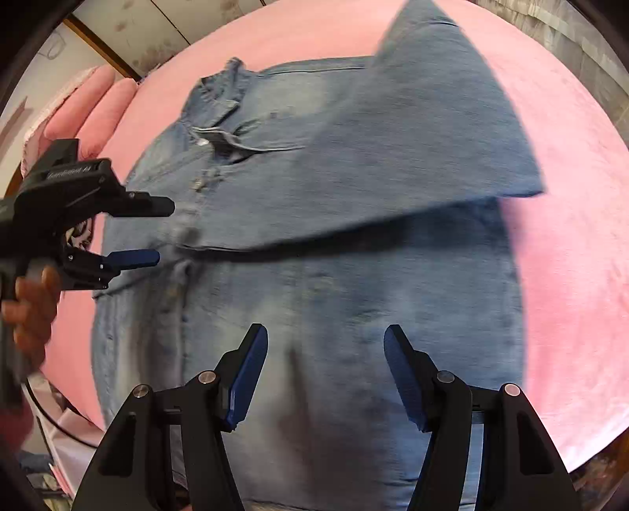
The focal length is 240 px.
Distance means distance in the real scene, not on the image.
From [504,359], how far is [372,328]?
10.4 centimetres

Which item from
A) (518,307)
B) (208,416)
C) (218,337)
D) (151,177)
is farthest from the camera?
(151,177)

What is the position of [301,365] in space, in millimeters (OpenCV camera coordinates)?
(-13, 71, 163)

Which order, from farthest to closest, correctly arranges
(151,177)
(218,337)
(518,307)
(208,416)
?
(151,177)
(218,337)
(518,307)
(208,416)

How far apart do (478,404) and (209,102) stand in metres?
0.474

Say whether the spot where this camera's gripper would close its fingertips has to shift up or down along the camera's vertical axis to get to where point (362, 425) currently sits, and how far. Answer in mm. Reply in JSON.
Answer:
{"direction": "down", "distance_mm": 76}

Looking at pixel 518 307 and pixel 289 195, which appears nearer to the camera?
pixel 518 307

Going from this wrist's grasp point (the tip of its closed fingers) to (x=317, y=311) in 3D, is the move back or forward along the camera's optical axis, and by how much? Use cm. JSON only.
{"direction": "forward", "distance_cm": 4.2}

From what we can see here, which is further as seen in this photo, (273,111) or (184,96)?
(184,96)

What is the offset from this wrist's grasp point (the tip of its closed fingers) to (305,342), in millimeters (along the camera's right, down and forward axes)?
(-10, 18, 38)

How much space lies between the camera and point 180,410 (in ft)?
0.198

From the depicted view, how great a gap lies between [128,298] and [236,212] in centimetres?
20.5

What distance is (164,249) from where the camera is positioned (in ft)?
0.788

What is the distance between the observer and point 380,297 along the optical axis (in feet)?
0.537

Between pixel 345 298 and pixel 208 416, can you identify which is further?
pixel 345 298

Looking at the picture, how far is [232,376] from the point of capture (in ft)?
0.259

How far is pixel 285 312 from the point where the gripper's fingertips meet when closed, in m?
0.056

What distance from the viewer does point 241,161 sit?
0.241 m

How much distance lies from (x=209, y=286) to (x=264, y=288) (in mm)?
60

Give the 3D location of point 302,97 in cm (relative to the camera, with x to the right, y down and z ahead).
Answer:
(-2.0, -21.1, 24.6)

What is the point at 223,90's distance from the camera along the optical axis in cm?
30.2

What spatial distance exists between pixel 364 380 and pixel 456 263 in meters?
0.105

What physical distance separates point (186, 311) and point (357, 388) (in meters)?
0.172

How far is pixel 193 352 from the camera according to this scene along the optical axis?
192 millimetres

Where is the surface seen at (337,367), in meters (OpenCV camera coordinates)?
(0.013, 0.069, 0.156)

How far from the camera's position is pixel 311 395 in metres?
0.156

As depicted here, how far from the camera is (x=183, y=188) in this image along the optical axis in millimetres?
263
